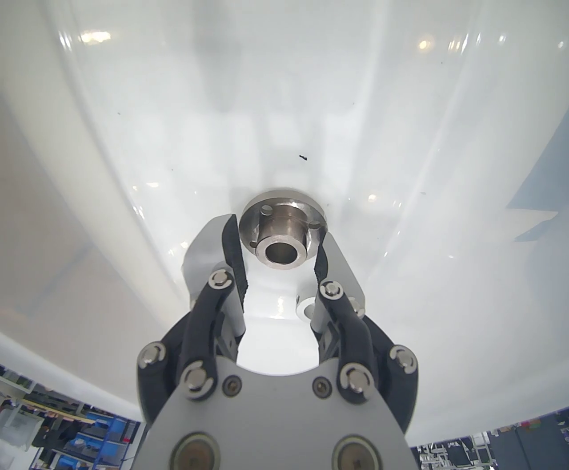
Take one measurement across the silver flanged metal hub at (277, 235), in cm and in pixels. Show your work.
Actual span ≈ 4.8 cm
Opposite edges: (266, 265), (296, 191)
Span in pixels = √((296 − 266)² + (265 − 191)²) = 80 px
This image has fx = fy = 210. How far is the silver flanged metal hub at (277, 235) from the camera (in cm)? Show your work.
Distance from the camera = focal length × actual span / span in pixels = 210 × 4.8 / 80 = 12.6 cm
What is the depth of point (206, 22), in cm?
7.7
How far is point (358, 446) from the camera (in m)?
0.048
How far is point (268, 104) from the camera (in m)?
0.095
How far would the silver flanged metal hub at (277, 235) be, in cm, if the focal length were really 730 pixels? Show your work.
Distance from the camera = focal length × actual span / span in pixels = 730 × 4.8 / 80 = 43.8 cm
